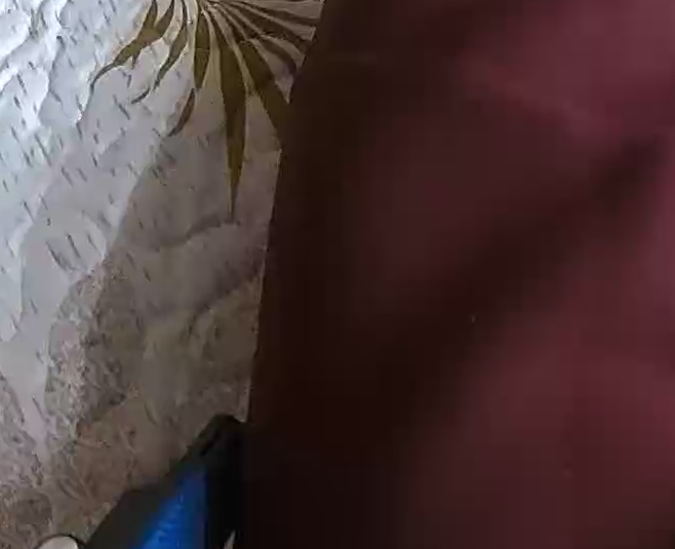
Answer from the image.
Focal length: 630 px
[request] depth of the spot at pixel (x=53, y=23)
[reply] about 190 mm
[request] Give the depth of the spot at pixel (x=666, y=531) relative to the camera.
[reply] about 94 mm
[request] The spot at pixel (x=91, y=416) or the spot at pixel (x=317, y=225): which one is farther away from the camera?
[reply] the spot at pixel (x=91, y=416)
